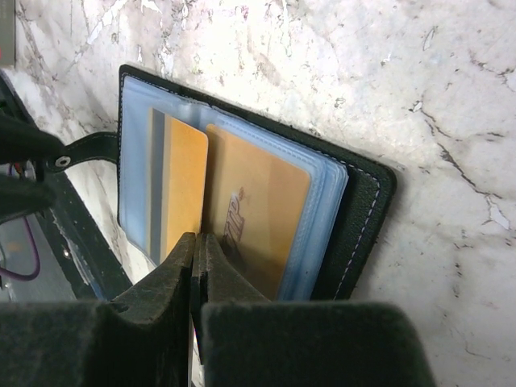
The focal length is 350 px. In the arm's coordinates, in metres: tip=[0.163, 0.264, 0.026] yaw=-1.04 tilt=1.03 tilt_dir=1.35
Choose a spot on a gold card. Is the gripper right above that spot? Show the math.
Gold card: pixel (255, 185)
Where the gripper would land: (225, 230)
Error right in the picture ≈ 0.026 m
Error up in the picture ≈ 0.027 m
Picture right, in the arm's axes = (cos(yaw), sin(yaw)) = (cos(-1.04), sin(-1.04)) = (0.506, -0.862)
Picture up, in the arm's axes = (-sin(yaw), cos(yaw)) = (0.862, 0.506)
Move = error right × picture right + error up × picture up = 0.026 × (0.506, -0.862) + 0.027 × (0.862, 0.506) = (0.036, -0.009) m
Target = tip + move = (0.163, 0.264) + (0.036, -0.009) = (0.199, 0.255) m
Distance to move = √(0.036² + (-0.009)²) = 0.037 m
Lined up (within 0.02 m)? 0.037 ≥ 0.02, so no
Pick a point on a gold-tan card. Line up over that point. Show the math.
Gold-tan card: pixel (185, 155)
Where the gripper would land: (225, 230)
Error right in the picture ≈ -0.014 m
Error up in the picture ≈ 0.035 m
Picture right, in the arm's axes = (cos(yaw), sin(yaw)) = (cos(-1.04), sin(-1.04)) = (0.506, -0.862)
Picture up, in the arm's axes = (-sin(yaw), cos(yaw)) = (0.862, 0.506)
Move = error right × picture right + error up × picture up = -0.014 × (0.506, -0.862) + 0.035 × (0.862, 0.506) = (0.023, 0.030) m
Target = tip + move = (0.163, 0.264) + (0.023, 0.030) = (0.186, 0.294) m
Distance to move = √(0.023² + 0.030²) = 0.038 m
Lined up before moving (within 0.02 m)? 0.038 ≥ 0.02, so no
